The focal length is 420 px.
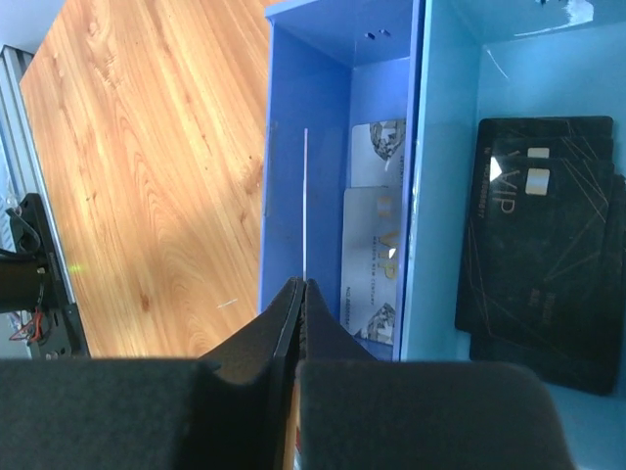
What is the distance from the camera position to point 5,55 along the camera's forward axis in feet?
1.793

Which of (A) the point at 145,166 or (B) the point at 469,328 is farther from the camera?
(A) the point at 145,166

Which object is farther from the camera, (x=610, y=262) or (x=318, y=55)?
(x=318, y=55)

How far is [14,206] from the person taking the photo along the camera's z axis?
525mm

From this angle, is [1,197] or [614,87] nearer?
[614,87]

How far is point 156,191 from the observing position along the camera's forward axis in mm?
365

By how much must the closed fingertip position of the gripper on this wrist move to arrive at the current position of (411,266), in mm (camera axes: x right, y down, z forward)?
(40, -7, 6)

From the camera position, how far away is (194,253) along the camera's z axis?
1.106 ft

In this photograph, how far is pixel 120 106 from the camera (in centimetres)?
39.7

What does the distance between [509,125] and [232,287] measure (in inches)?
8.38

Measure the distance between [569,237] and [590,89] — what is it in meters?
0.064

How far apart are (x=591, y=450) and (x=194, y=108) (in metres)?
0.331

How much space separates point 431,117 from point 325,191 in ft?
0.285

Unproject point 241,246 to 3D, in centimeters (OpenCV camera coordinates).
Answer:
(-5.2, 0.8, 30.7)

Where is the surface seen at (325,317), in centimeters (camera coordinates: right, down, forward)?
(0.3, 2.0, 10.2)

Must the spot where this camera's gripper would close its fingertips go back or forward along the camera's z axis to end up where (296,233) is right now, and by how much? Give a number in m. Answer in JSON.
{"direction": "forward", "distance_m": 0.067}

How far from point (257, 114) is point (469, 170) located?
159 mm

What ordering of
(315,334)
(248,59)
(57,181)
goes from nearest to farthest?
(315,334) < (248,59) < (57,181)

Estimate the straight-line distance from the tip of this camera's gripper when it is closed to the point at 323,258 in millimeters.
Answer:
87

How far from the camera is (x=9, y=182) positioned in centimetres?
53.4

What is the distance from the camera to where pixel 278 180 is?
204 mm

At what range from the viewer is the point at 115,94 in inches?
15.78

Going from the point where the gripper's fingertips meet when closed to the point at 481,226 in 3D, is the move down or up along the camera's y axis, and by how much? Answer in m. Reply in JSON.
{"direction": "up", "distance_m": 0.023}

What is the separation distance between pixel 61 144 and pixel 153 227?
194mm

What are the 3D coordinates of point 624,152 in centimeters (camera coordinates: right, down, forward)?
(12.8, -3.4, 16.9)

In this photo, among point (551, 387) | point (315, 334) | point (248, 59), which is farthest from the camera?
point (248, 59)

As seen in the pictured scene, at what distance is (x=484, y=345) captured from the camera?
0.199 meters
